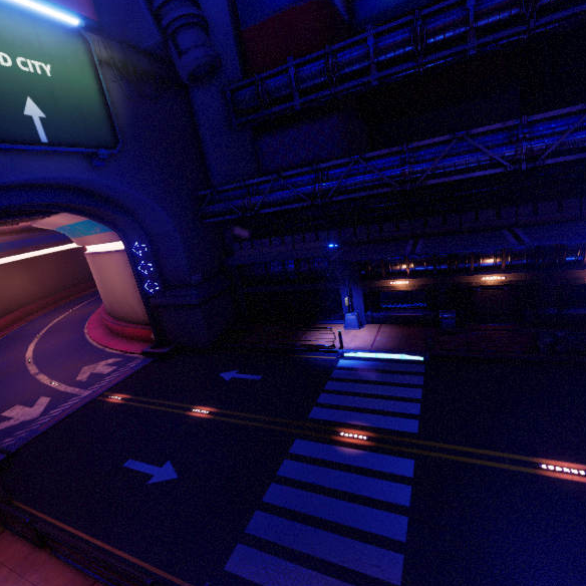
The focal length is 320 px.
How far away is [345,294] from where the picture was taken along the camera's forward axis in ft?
71.5

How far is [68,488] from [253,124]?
2353 centimetres

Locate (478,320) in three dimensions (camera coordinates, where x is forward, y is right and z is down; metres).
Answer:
(19.46, 11.27, 1.68)

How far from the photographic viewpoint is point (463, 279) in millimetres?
18462

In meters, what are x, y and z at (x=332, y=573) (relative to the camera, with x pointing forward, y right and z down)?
(8.28, 1.03, 7.22)

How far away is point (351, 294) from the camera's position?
70.9 ft

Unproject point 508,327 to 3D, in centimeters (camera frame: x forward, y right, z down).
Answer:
(1806, 1217, 196)

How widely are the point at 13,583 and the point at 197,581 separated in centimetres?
560

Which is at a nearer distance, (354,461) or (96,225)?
(354,461)

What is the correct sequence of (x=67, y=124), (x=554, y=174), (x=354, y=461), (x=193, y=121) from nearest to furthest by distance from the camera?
(x=354, y=461)
(x=67, y=124)
(x=554, y=174)
(x=193, y=121)

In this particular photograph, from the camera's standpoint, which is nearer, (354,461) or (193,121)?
(354,461)

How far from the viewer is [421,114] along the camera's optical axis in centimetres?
2601

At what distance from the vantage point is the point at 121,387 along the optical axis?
20092 mm

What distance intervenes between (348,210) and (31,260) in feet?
168

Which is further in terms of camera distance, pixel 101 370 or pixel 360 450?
pixel 101 370

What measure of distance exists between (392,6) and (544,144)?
780 inches

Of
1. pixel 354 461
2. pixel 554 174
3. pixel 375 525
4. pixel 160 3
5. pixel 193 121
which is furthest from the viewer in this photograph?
pixel 193 121

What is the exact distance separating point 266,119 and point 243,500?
23.2m

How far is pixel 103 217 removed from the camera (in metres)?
21.4

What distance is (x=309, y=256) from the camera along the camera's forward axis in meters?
21.9

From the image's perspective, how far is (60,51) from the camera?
14548mm

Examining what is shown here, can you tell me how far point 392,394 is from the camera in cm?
1463

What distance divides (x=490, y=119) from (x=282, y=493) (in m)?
28.6
